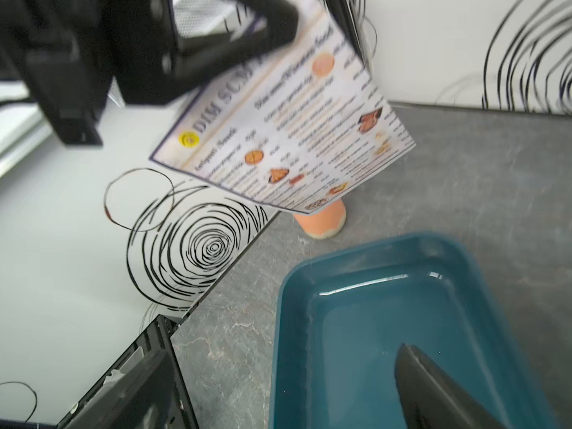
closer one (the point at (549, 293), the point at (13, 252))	The point at (549, 293).
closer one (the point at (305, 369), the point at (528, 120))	The point at (305, 369).
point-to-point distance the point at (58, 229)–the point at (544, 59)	84.0 cm.
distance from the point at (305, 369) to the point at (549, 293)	30.4 cm.
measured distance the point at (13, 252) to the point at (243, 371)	41.1 cm.
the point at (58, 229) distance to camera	44.2 cm.
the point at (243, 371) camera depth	42.4 cm.
